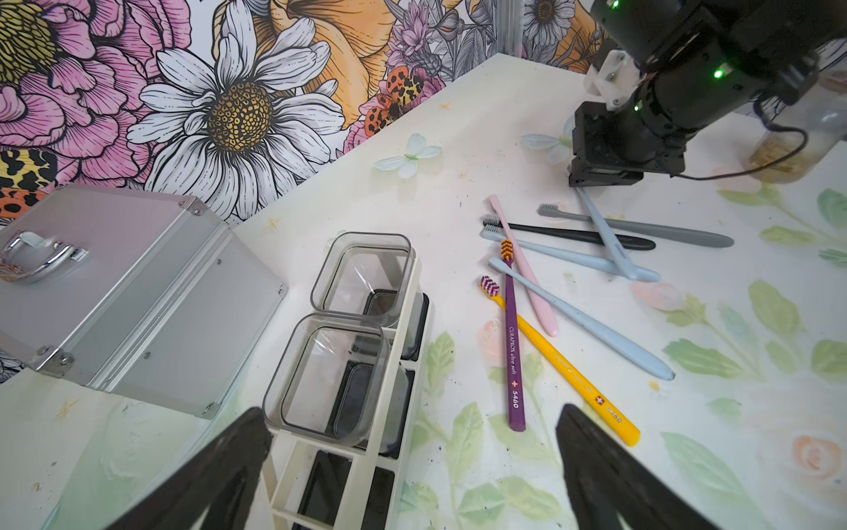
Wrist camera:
1. how far the light-blue toothbrush at 619,343 from gripper fingers
No need to be exact.
About 26 cm.
2. How far in front of the end effector tip, along its axis, is the yellow toothbrush at 613,416? No need to be exact.
About 10 cm.
3. What left-right shift would put the TCP in line with the yellow toothbrush at 613,416? No need to be exact.
Right 16 cm.
